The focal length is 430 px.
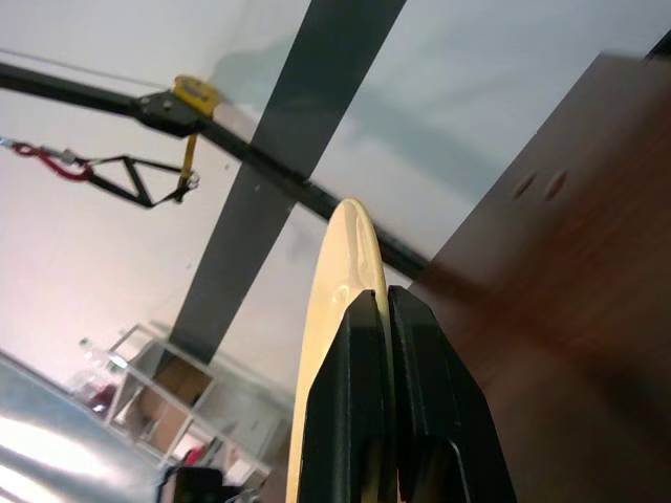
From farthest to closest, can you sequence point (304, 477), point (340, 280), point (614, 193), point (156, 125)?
point (156, 125) → point (614, 193) → point (340, 280) → point (304, 477)

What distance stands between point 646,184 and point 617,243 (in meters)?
0.044

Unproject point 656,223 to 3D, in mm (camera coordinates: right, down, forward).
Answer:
(184, -12, 242)

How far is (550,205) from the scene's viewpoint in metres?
0.384

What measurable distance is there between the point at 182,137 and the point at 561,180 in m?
0.801

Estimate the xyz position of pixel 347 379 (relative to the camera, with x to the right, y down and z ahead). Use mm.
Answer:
(2, 23, 71)

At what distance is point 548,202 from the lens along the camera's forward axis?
39.2cm

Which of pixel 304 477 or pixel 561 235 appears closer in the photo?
pixel 304 477

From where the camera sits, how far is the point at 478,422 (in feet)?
0.219

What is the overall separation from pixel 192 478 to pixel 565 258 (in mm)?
304

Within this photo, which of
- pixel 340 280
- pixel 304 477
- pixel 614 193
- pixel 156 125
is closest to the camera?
pixel 304 477

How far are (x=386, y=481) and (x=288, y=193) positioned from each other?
36.53 inches

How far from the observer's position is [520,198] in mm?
472

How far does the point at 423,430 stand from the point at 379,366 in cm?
1.3

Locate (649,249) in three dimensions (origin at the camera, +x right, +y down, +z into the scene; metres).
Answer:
(0.175, 0.003, 0.236)

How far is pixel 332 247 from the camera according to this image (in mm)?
221

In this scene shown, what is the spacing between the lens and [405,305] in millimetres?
90

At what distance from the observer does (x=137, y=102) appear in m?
0.890

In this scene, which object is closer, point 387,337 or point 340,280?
point 387,337

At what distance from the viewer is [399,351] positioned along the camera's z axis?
7.8 centimetres

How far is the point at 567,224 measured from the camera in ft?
1.103
